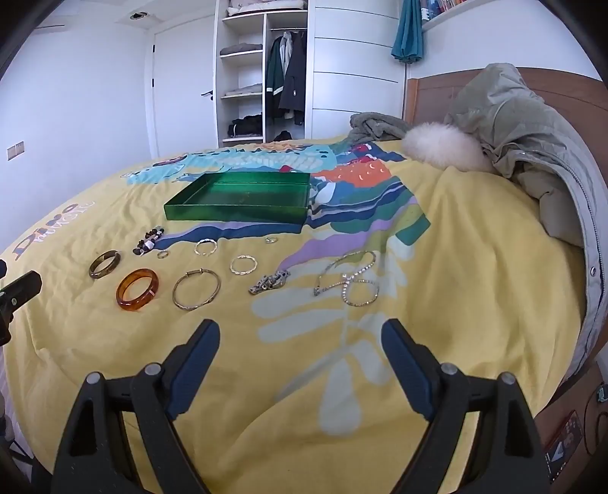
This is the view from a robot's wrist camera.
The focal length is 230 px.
- the spot at <386, 133> farther than the spot at <435, 227> by: 54.8 cm
- the spot at <148, 86> farther than the spot at <487, 186> by: 140.7 cm
- the spot at <149, 144> farther than the spot at <144, 223> by: 167.2 cm
